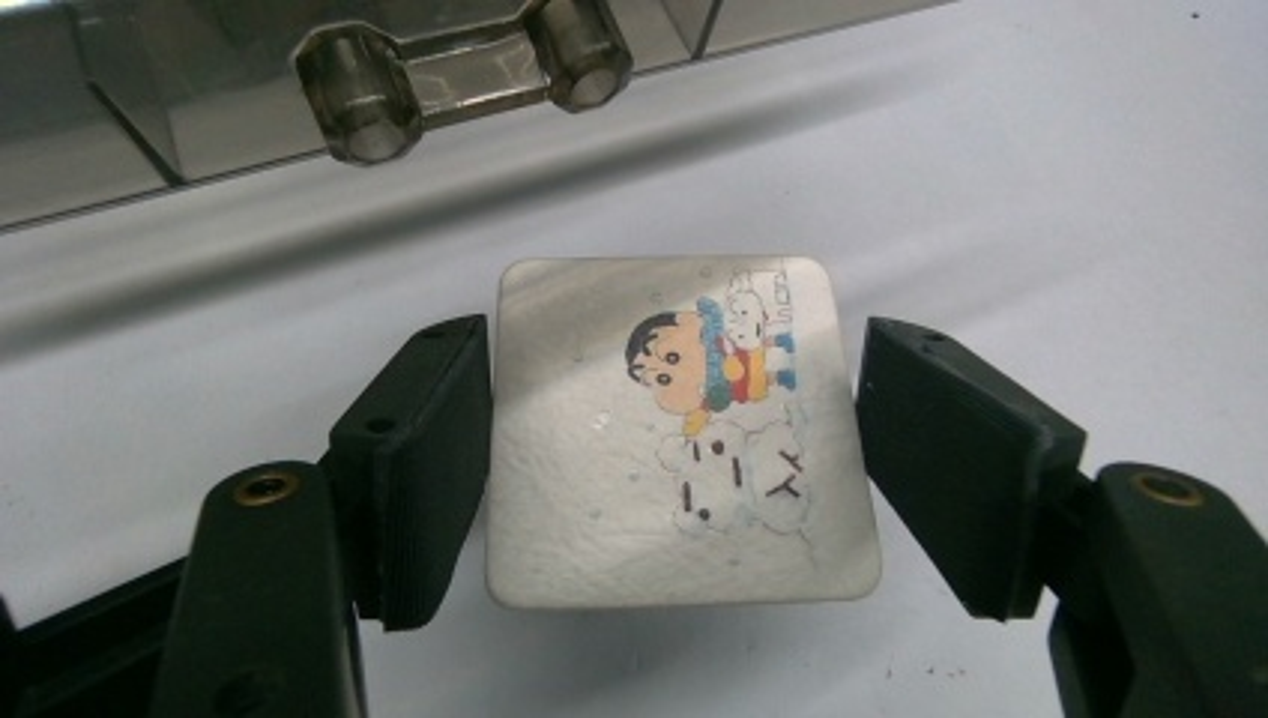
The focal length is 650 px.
**Question:** The cartoon-printed coaster width? Answer in inches. Leave out the unit.
**Answer:** 2.0

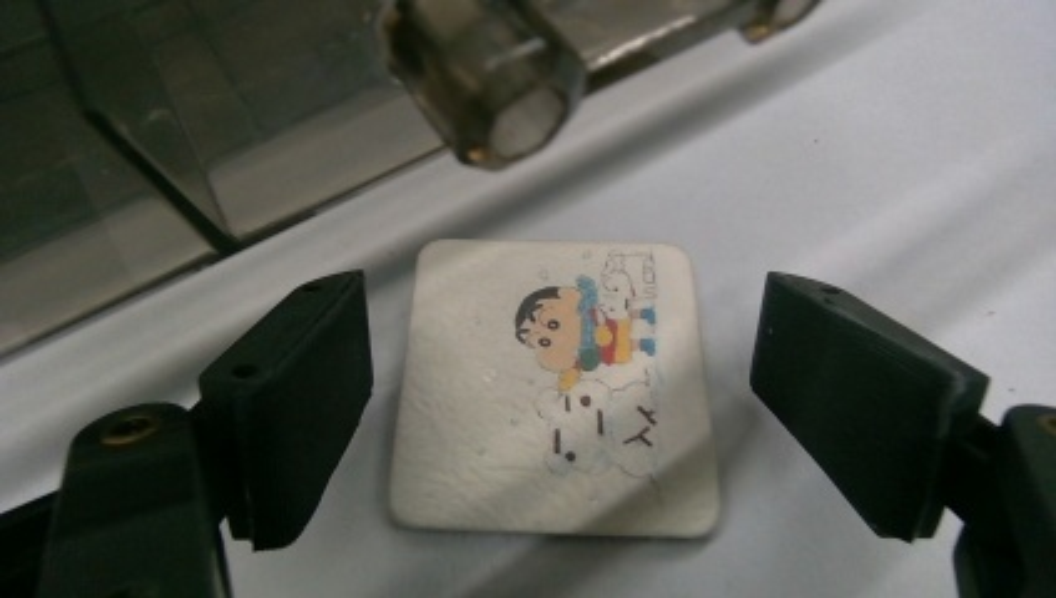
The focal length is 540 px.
**Question:** The little picture card width? Answer in inches. Leave out the unit.
**Answer:** 2.3

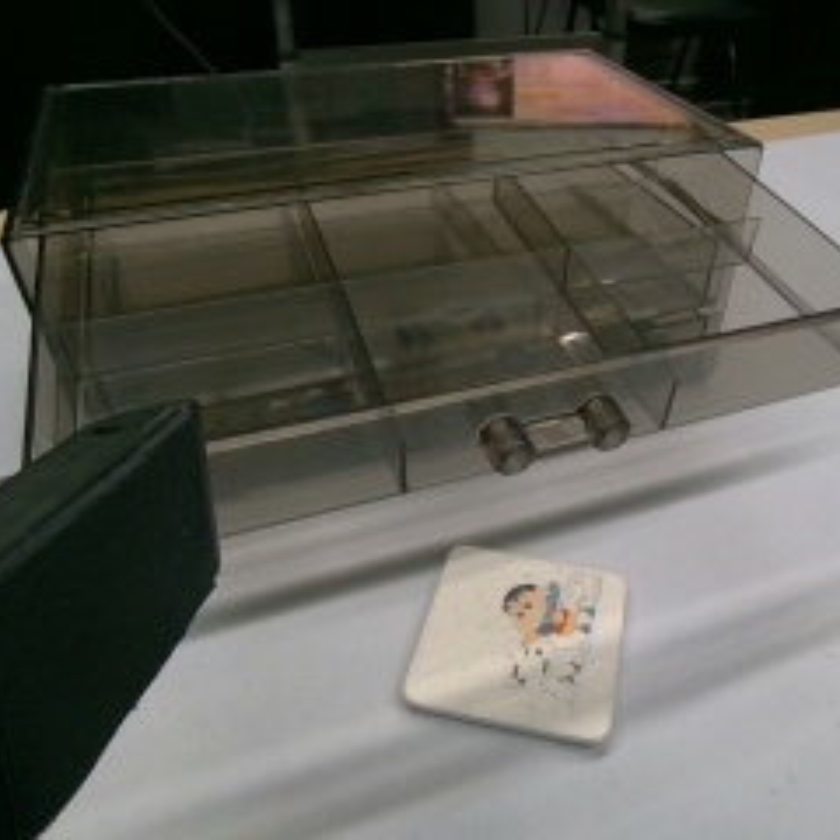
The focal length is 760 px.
**Question:** The cartoon-printed card width? Answer in inches. Leave out the unit.
**Answer:** 2.3

